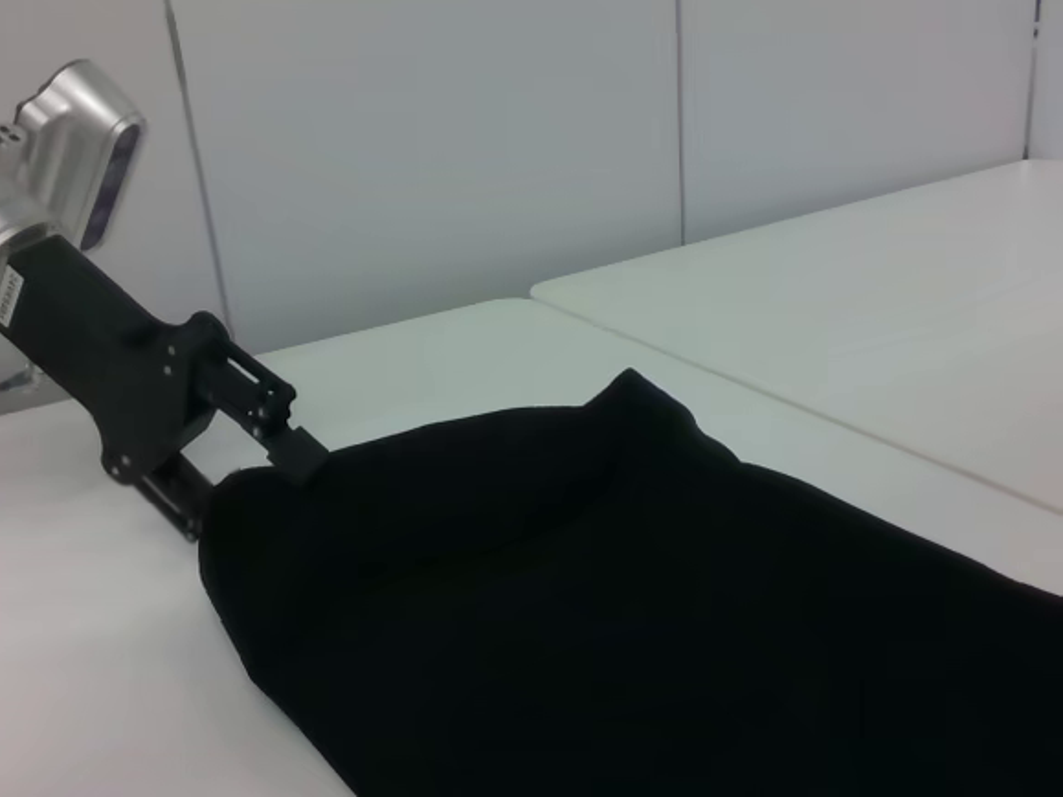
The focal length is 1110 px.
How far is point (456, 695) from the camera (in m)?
0.377
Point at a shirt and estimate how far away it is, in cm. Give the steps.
Pixel: (661, 612)
Opposite edges: (204, 583), (1019, 583)
Span in pixels = 1019 - 204 = 815 px
Actual span ≈ 31.9 cm
Distance from the camera = focal length · actual span / span in pixels = 1110 · 31.9 / 815 = 43.4 cm
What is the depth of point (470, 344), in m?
0.755
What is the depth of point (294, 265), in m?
0.833
